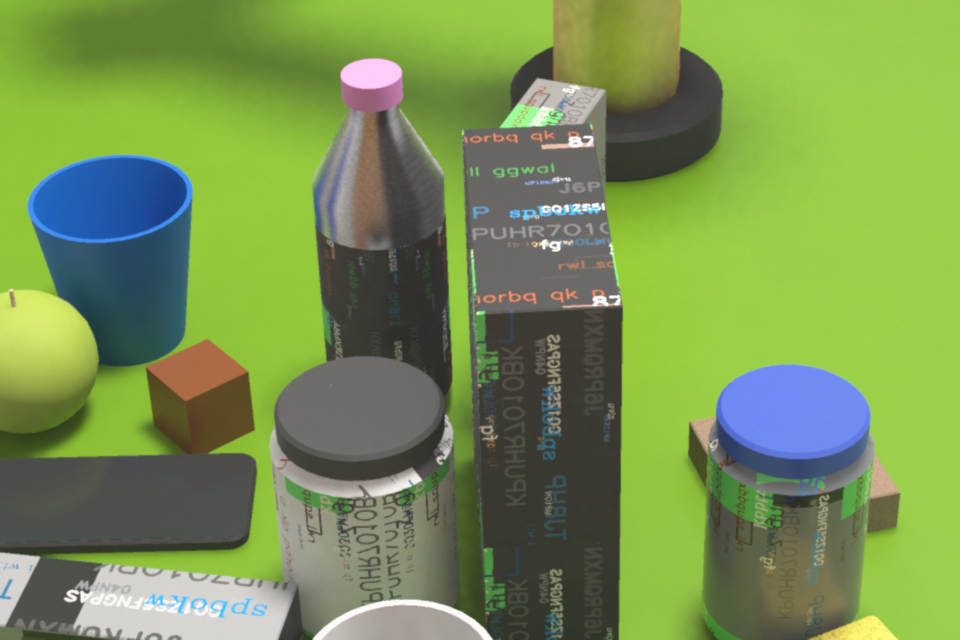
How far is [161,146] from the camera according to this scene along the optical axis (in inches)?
56.75

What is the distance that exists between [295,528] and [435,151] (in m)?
0.46

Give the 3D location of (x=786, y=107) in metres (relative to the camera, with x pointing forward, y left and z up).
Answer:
(1.460, -0.201, 0.139)

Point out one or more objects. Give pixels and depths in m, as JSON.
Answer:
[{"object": "bottle", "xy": [383, 233], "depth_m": 1.110}, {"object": "jar", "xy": [364, 488], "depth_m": 0.992}]

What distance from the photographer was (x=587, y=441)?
97.4cm

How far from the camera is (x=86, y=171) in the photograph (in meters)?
1.25

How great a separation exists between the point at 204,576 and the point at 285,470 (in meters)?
0.08

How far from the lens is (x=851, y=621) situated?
3.407ft

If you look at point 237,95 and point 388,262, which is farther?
point 237,95

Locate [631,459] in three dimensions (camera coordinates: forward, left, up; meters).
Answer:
(1.167, -0.079, -0.073)

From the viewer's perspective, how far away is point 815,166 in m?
1.40

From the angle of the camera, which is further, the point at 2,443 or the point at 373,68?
the point at 2,443

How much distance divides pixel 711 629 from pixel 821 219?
37.7 centimetres

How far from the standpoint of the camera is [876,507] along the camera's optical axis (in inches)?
43.49

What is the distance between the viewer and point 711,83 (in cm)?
141.8

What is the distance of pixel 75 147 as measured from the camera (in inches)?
56.83

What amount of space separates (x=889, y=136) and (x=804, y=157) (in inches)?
2.43

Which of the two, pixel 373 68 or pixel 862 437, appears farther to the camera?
pixel 373 68
